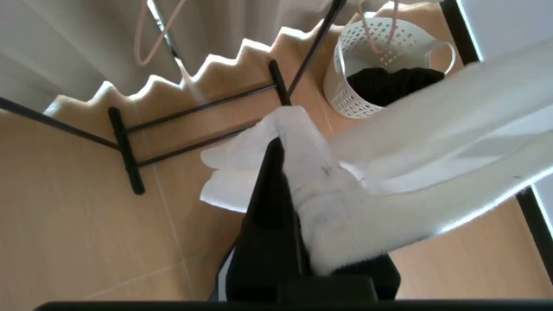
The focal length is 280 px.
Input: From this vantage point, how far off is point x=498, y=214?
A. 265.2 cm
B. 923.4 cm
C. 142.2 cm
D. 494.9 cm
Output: C
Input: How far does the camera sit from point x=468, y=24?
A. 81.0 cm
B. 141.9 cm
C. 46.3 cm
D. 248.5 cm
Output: B
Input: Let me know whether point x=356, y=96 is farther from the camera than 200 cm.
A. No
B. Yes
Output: A
